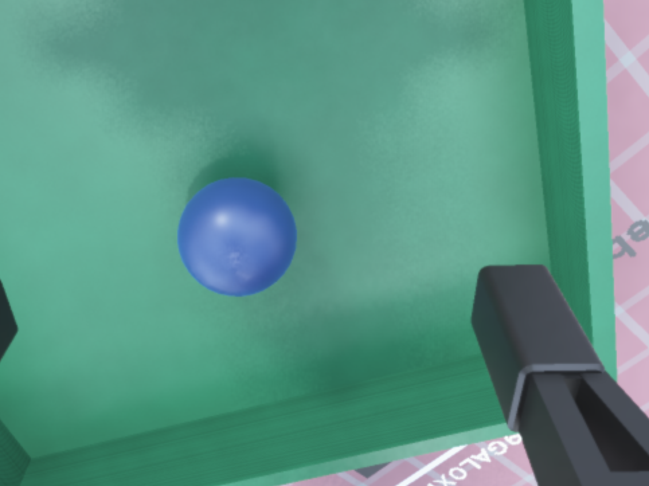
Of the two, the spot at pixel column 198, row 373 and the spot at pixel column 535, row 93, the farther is the spot at pixel column 198, row 373.
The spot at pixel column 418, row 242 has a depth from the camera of 209 mm.
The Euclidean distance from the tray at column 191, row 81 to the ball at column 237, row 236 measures 48 mm.
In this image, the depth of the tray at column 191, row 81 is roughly 176 mm.
